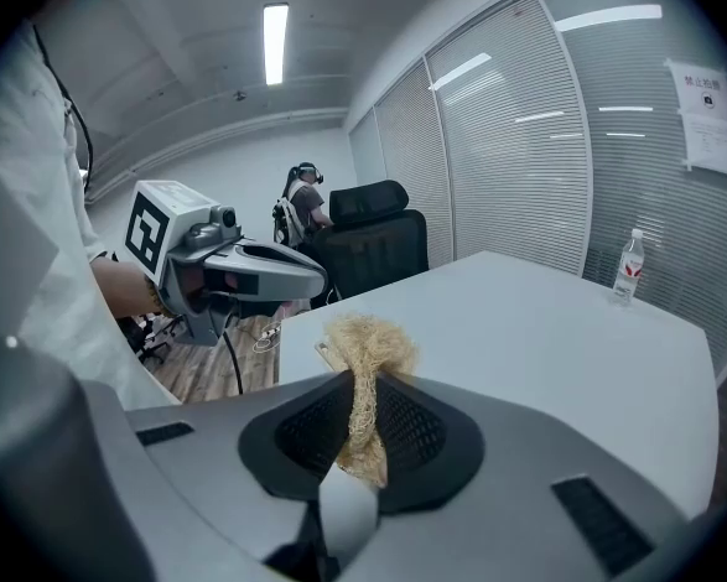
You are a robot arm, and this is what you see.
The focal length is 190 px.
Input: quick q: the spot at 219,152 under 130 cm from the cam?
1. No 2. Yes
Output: 1. No
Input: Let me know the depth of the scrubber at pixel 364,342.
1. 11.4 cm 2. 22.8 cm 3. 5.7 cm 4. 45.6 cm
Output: 1. 11.4 cm
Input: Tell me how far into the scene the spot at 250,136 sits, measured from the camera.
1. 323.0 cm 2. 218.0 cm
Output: 2. 218.0 cm
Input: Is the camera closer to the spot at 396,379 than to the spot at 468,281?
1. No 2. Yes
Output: 2. Yes
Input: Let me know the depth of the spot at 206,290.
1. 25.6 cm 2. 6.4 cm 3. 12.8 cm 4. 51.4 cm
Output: 3. 12.8 cm
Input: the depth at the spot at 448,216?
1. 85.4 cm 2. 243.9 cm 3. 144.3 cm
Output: 3. 144.3 cm
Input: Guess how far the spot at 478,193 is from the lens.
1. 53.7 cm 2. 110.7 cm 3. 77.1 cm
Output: 2. 110.7 cm
